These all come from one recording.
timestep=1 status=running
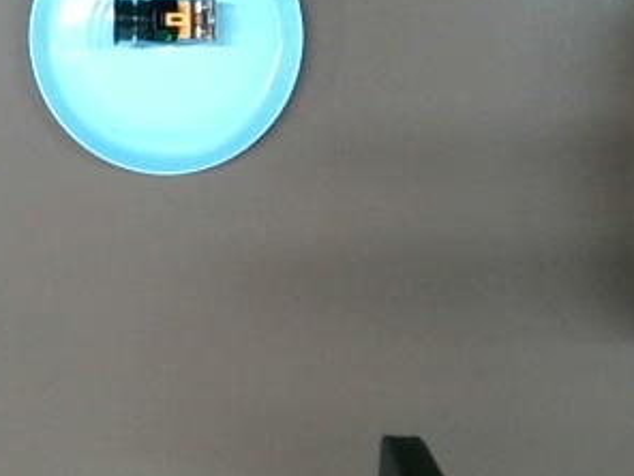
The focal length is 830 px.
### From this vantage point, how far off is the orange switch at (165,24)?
~20.7 inches

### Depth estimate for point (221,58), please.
~22.1 inches

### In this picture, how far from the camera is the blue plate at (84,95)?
~21.8 inches

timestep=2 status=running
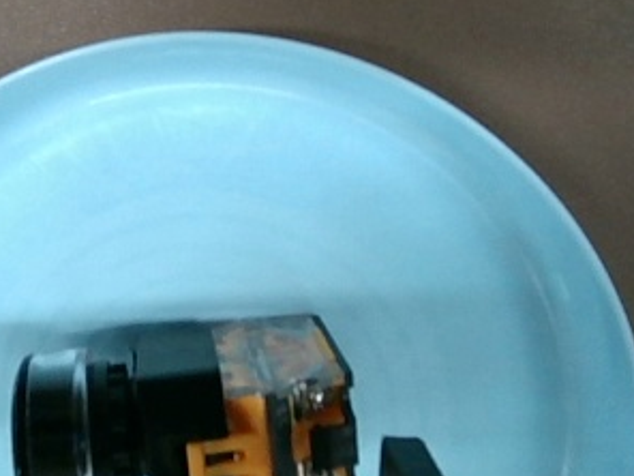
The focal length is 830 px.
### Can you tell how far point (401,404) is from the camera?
~7.6 inches

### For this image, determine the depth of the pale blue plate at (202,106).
~6.7 inches

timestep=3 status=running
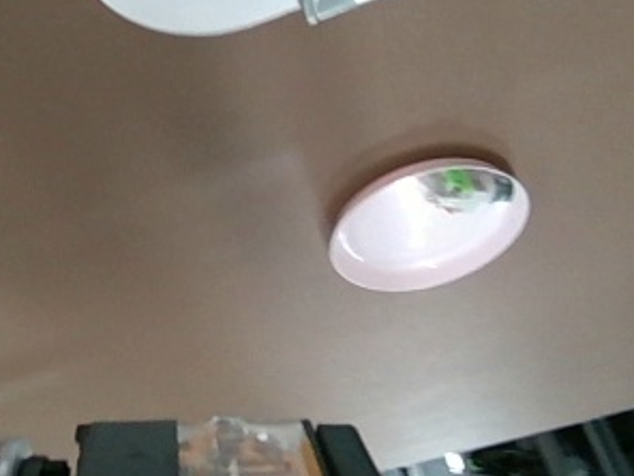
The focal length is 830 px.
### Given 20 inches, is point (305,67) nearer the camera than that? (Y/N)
N

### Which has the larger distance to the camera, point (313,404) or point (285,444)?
point (313,404)

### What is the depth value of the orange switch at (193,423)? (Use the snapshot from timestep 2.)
~6.3 inches

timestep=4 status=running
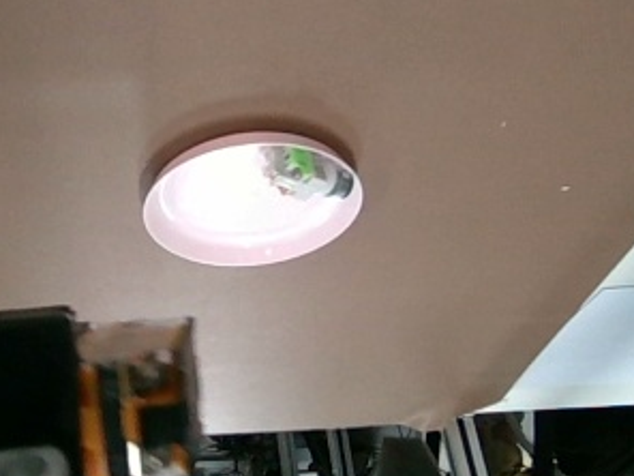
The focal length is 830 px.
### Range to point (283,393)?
~44.5 inches

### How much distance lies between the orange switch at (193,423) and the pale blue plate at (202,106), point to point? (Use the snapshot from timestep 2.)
~2.5 inches

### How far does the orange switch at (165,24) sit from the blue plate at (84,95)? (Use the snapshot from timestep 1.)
~3.1 inches

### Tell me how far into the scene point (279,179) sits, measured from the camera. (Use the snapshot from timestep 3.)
~28.0 inches

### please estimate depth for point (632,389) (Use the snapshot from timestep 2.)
~7.2 inches

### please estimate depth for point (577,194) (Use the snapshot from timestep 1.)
~24.5 inches

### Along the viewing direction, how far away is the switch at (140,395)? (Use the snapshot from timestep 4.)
~6.0 inches

